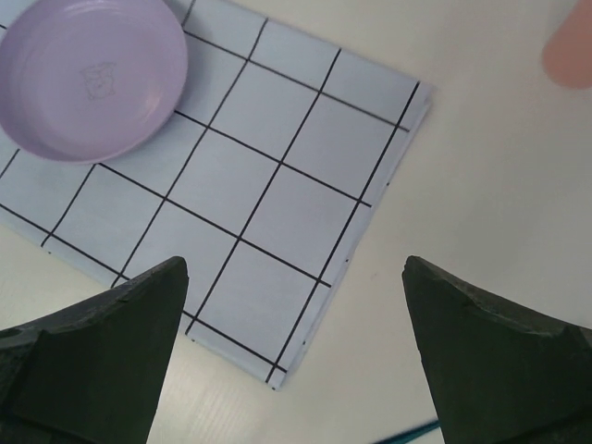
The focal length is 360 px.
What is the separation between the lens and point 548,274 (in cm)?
31.6

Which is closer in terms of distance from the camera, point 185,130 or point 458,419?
point 458,419

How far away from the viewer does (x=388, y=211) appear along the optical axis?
333 millimetres

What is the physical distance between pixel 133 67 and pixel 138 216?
157mm

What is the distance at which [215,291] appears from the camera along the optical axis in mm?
328

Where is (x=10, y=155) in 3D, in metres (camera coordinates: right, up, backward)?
(-0.293, 0.067, -0.363)

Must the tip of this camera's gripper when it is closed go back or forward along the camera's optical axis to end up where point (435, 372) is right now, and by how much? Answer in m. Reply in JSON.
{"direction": "back", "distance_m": 0.034}

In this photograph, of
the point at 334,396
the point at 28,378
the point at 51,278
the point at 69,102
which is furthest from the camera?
the point at 69,102

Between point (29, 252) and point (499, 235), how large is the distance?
44.1 centimetres

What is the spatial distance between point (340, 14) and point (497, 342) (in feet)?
1.25

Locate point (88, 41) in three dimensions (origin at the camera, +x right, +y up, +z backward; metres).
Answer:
(-0.221, 0.190, -0.375)

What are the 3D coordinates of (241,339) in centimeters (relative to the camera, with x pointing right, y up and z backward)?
(-5.0, -10.4, -31.9)

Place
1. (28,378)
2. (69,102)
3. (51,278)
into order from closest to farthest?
(28,378) < (51,278) < (69,102)

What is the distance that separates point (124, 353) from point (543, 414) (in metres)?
0.10

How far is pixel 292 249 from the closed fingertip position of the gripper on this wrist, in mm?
182

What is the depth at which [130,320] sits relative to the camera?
9.8 centimetres

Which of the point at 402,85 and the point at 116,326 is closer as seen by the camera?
the point at 116,326

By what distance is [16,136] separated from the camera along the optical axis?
0.34 metres

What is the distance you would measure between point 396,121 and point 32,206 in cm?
36.5

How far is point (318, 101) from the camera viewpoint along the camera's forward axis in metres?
0.36

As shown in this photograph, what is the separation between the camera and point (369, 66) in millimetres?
360

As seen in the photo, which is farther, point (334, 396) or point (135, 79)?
point (135, 79)

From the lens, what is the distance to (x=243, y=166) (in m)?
0.35

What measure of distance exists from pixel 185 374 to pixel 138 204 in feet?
0.54

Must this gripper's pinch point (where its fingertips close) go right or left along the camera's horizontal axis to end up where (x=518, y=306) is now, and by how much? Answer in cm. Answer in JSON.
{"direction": "right", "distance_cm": 5.9}

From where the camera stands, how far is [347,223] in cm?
33.3

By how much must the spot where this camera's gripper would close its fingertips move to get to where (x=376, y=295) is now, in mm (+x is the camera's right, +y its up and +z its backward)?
(70, -48, -171)
